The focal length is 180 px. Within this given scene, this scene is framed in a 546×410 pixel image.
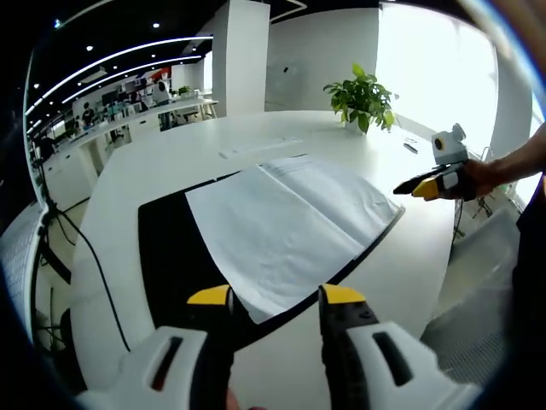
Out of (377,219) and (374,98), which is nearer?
(377,219)

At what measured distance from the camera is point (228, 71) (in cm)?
209.2

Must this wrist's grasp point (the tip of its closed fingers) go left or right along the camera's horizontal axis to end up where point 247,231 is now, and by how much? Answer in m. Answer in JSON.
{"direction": "left", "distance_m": 0.045}

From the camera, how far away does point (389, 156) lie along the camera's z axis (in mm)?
603

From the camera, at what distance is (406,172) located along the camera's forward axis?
499 millimetres

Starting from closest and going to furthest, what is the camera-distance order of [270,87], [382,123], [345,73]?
[382,123] → [345,73] → [270,87]

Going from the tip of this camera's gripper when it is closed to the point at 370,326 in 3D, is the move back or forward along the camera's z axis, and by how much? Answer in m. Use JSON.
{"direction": "back", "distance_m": 0.063}

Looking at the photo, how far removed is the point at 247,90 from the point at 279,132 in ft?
7.929

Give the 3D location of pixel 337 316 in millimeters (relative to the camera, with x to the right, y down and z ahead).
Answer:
(28, 50, 66)

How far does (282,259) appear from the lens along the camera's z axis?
0.231 m

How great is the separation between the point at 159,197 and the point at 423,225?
0.579 metres

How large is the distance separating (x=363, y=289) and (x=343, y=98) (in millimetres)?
879

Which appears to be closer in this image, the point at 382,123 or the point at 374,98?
the point at 374,98

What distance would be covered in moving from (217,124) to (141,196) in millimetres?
629

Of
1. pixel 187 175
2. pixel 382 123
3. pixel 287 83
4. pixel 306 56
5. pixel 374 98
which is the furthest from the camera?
pixel 287 83

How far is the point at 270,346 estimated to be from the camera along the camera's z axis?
0.145 meters

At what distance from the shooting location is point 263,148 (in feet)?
1.797

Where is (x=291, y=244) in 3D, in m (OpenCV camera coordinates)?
(0.023, 0.056, 0.250)

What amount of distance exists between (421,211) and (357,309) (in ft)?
1.362

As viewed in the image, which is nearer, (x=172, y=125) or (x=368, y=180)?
(x=368, y=180)

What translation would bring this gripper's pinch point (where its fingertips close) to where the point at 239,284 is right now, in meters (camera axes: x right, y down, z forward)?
(-0.047, 0.038, 0.086)

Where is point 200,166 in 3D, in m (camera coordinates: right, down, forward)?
(-0.198, -0.100, 0.439)

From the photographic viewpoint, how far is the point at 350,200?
33.0 cm

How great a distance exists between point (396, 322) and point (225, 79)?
9.851ft

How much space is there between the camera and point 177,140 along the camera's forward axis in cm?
63.1

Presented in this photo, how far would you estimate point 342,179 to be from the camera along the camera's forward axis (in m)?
0.395

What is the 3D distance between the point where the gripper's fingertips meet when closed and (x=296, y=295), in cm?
9.3
